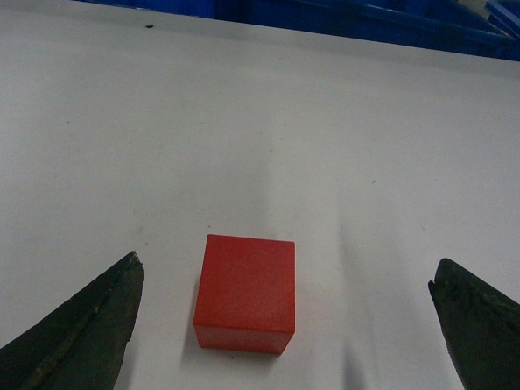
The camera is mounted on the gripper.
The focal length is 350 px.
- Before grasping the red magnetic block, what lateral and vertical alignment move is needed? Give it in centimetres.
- left by 1.4 cm / down by 2.3 cm
